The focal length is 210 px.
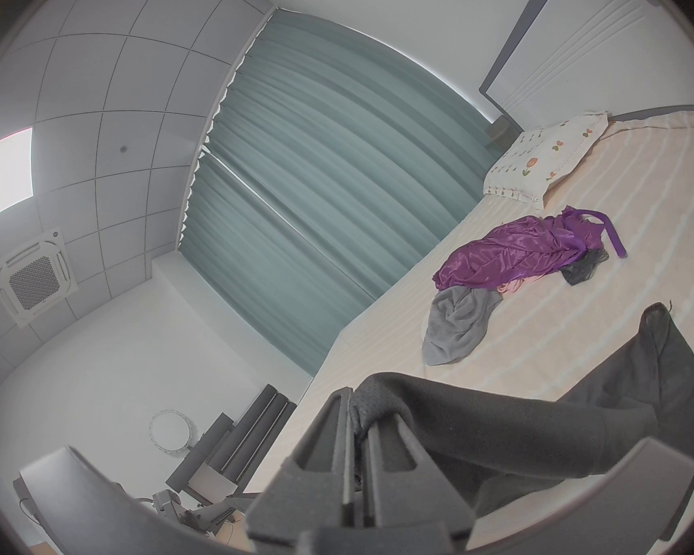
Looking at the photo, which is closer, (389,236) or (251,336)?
(389,236)

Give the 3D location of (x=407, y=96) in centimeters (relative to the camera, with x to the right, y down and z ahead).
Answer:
(42.6, -131.1, 119.5)

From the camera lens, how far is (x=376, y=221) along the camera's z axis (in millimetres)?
1646

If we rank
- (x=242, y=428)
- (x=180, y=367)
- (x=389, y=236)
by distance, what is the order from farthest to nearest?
(x=180, y=367) → (x=242, y=428) → (x=389, y=236)

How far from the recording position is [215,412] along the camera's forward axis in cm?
199.6

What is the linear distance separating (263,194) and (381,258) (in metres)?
1.272

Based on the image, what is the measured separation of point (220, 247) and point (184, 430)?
7.280 ft

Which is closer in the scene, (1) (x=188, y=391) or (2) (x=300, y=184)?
(2) (x=300, y=184)

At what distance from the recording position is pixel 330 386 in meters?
0.961

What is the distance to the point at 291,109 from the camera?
1.466 meters

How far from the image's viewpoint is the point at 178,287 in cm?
238.2

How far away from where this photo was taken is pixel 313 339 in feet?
7.987

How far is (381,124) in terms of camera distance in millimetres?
1333

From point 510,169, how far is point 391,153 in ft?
3.100

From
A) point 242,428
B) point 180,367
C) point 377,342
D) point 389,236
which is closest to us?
point 377,342

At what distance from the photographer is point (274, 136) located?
1605 mm

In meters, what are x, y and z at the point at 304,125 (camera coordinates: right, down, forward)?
(-0.351, -1.253, 1.492)

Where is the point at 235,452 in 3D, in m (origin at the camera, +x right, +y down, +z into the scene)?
(-1.192, 1.827, 1.623)

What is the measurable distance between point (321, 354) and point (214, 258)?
185.9cm

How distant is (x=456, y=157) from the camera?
1.273 m

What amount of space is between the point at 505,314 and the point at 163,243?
3.580m

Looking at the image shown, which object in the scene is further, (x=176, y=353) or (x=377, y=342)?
(x=176, y=353)

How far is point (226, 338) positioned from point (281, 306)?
89.6 cm
